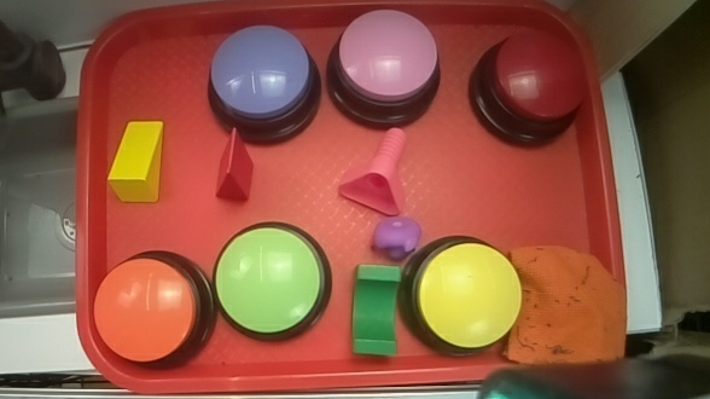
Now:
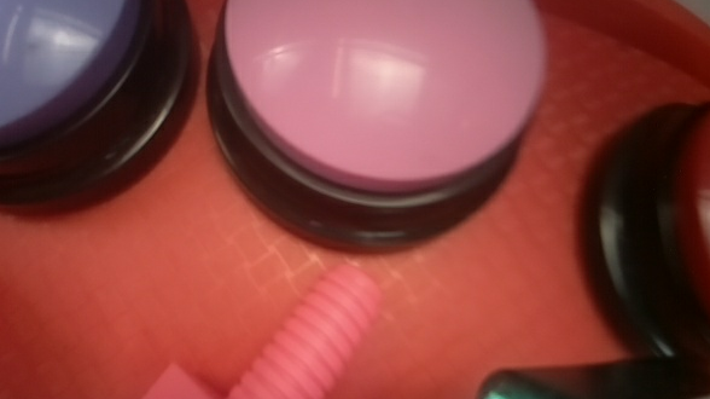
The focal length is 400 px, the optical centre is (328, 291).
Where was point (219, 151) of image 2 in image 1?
[332, 106]
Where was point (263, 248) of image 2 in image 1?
[357, 136]
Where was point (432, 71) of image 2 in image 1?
[402, 61]
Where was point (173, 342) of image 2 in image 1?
[334, 174]
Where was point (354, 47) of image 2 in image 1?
[377, 59]
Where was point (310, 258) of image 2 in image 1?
[374, 135]
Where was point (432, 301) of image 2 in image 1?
[422, 140]
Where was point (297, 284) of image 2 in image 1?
[372, 145]
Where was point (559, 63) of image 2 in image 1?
[450, 42]
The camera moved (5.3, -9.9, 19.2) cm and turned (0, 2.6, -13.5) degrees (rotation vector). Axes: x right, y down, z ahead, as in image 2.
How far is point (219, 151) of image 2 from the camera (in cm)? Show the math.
Match in image 1: (332, 106)
Lens distortion: small
Without the rotation = (332, 106) rotated by (0, -2.6, 13.5) degrees = (357, 110)
Disparity in x = 357 - 219 = 138 px
Pixels from centre = 357 - 328 = 29 px
Depth = (focal length * move right - pixels from centre * move ahead) / disparity = (400 * 5.3 - 29 * 19.2) / 138 = (2120 - 556.8) / 138 = 1563.2 / 138 = 11.3 cm
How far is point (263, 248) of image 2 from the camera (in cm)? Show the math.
Match in image 1: (357, 136)
Lens distortion: small
Without the rotation = (357, 136) rotated by (0, -2.6, 13.5) degrees = (374, 146)
Disparity in x = 374 - 263 = 111 px
Pixels from centre = 374 - 328 = 46 px
Depth = (focal length * move right - pixels from centre * move ahead) / disparity = (400 * 5.3 - 46 * 19.2) / 111 = (2120 - 883.2) / 111 = 1236.8 / 111 = 11.1 cm
